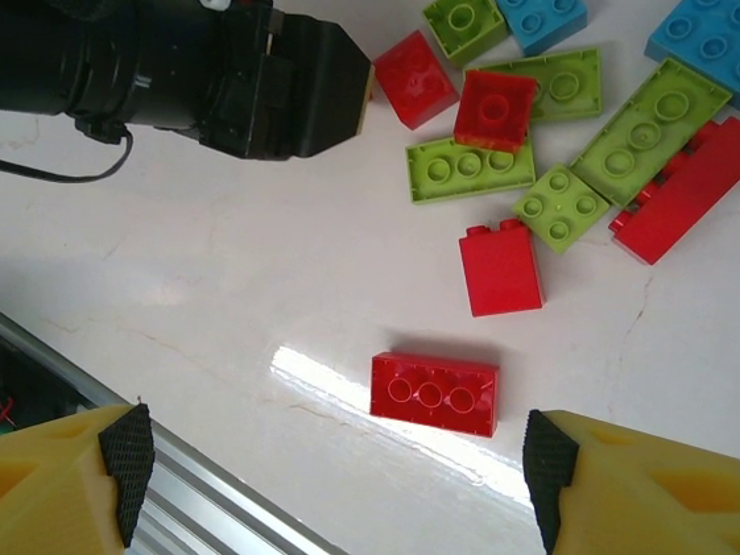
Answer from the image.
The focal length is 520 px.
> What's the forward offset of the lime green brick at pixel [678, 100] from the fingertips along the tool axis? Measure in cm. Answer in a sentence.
The approach-axis offset between the TCP and the lime green brick at pixel [678, 100] is 16.8 cm.
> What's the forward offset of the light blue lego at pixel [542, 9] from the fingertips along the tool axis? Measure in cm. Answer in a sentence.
The approach-axis offset between the TCP and the light blue lego at pixel [542, 9] is 20.4 cm.
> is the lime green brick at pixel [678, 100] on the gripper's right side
yes
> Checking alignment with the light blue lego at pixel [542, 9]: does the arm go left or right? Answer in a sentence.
To grasp the light blue lego at pixel [542, 9], the jaws have to slide right.
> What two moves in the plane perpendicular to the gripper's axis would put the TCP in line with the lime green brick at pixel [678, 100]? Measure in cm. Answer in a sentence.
To center the lime green brick at pixel [678, 100] on the tool axis, the gripper moves 15.3 cm right and 2.7 cm up.
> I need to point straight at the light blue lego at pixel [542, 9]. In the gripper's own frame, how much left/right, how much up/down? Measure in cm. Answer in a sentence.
The alignment correction needed for the light blue lego at pixel [542, 9] in the gripper's own frame is 9.8 cm right and 6.3 cm up.
